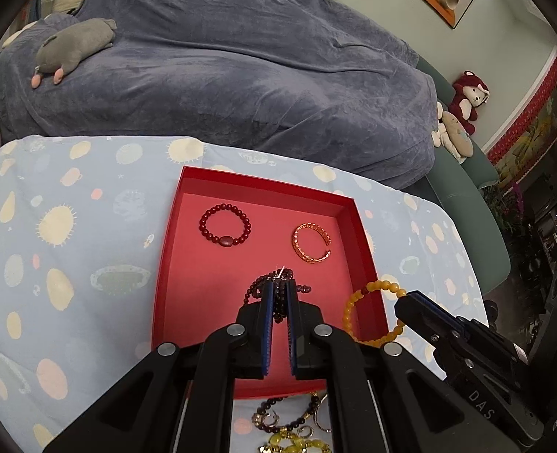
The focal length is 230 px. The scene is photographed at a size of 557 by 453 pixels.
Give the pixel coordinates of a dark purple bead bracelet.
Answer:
[277,282]

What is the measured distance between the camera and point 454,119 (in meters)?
1.26

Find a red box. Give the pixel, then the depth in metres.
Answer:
(264,183), 0.284 metres

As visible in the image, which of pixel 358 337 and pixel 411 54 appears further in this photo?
pixel 411 54

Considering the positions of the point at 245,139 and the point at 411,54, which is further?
the point at 411,54

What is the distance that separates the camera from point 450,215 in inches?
34.20

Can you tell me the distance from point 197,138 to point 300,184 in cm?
52.2

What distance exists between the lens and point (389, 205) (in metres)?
0.45

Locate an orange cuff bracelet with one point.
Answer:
[311,242]

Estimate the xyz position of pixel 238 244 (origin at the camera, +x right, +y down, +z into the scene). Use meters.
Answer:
(-0.049, 0.021, 0.271)

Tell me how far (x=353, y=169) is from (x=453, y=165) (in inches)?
33.22

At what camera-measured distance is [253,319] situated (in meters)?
0.09

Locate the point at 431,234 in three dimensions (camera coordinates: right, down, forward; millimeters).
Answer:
(375, 18, 461)

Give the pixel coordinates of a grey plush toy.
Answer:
(74, 44)

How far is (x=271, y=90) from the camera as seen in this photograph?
0.68 m

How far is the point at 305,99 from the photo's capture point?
0.73 m

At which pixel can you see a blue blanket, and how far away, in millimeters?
[242,81], 645 millimeters

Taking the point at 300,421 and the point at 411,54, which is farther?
the point at 411,54

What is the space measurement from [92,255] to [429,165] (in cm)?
136.8

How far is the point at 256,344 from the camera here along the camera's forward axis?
7.3cm

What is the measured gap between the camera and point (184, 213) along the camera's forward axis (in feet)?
0.87

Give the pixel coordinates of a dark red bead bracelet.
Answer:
(225, 224)

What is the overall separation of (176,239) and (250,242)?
9.2 centimetres
